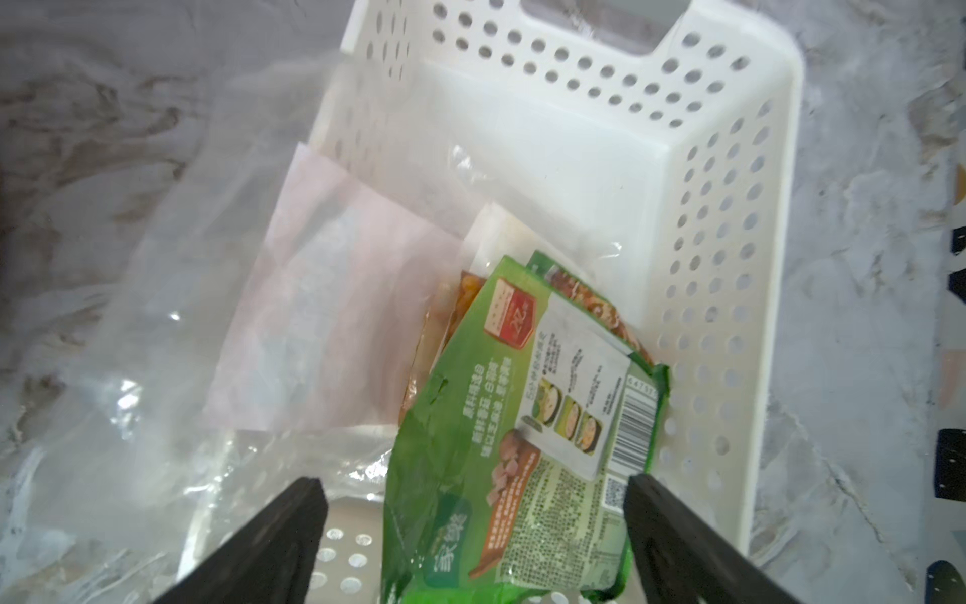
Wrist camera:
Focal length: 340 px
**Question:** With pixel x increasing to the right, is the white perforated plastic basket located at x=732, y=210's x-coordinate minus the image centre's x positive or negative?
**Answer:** Positive

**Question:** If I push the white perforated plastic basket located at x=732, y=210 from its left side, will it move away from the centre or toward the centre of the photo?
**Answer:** Away from the centre

